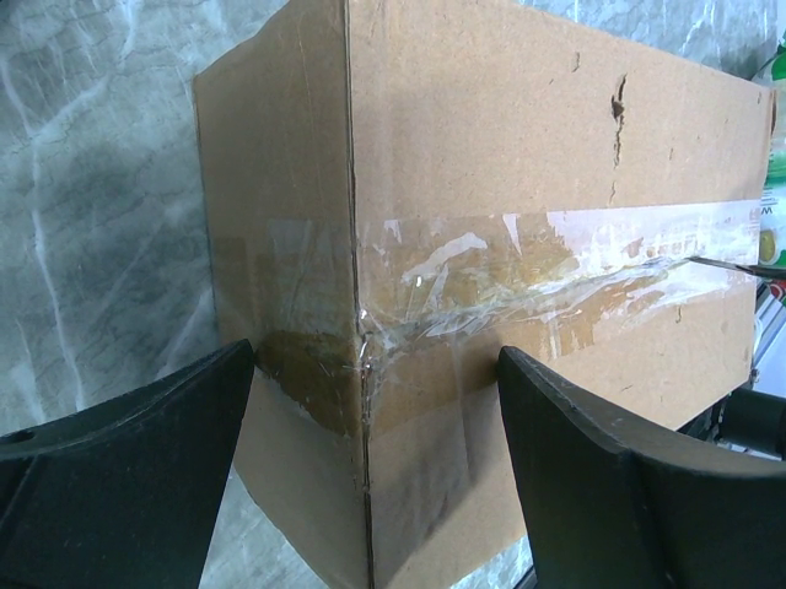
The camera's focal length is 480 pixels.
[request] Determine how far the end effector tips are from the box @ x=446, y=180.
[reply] 0.058 meters
